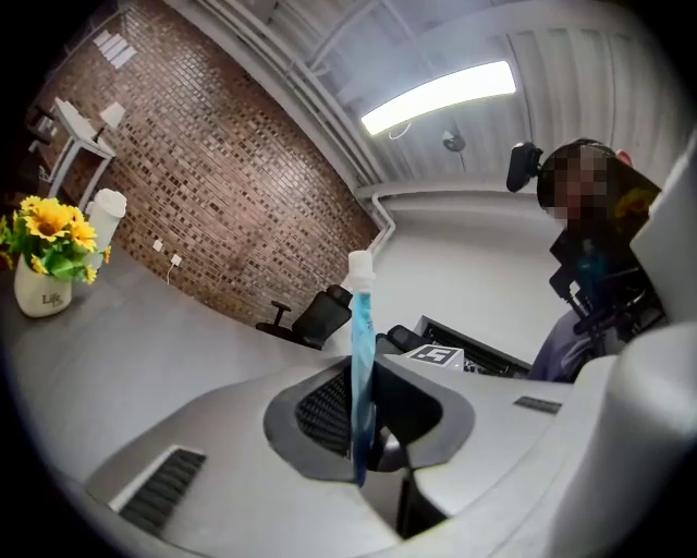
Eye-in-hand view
Query: Depth-wise, the spot at 308,214 or the spot at 427,129: which comes first?
Result: The spot at 427,129
Query: How far is the spot at 266,329 located from the spot at 309,339, in m? Round it.
Result: 0.5 meters
Query: Seen from the camera, which is farther off, the spot at 215,202 or the spot at 334,216?
Result: The spot at 334,216
Query: Please report the distance between the lens and the spot at 276,216. Use m. Round it.
Result: 1.7 meters
Query: What's the distance between the spot at 427,129 and the spot at 215,202, in m? Round it.
Result: 2.3 meters
Query: Depth of the spot at 266,329 from the viewer, in m? Round it.
Result: 1.3 meters
